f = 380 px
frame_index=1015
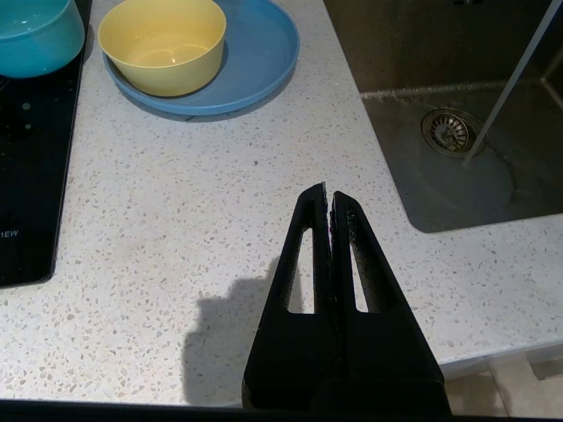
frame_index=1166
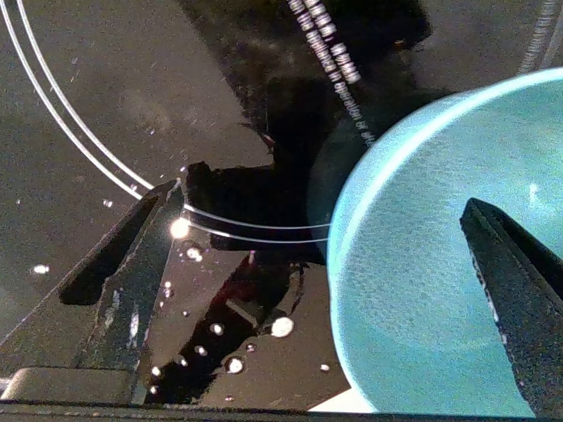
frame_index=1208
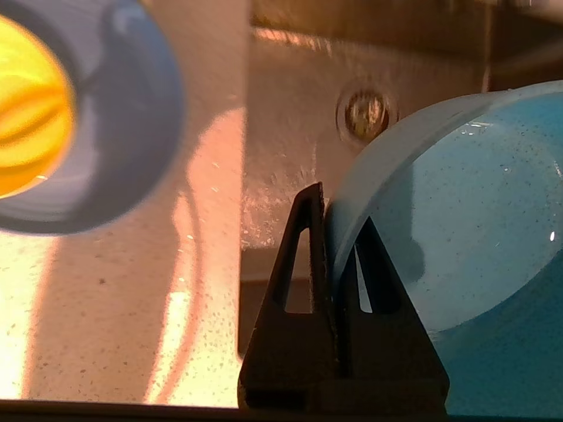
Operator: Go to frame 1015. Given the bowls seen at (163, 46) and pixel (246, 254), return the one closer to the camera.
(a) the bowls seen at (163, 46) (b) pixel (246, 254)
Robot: (b)
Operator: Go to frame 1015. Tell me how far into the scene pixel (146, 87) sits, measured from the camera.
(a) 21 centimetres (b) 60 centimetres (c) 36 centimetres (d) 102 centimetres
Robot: (c)
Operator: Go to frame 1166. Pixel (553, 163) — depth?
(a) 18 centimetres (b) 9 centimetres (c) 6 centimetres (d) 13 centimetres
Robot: (d)
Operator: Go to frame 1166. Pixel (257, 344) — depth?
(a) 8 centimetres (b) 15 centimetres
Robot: (b)
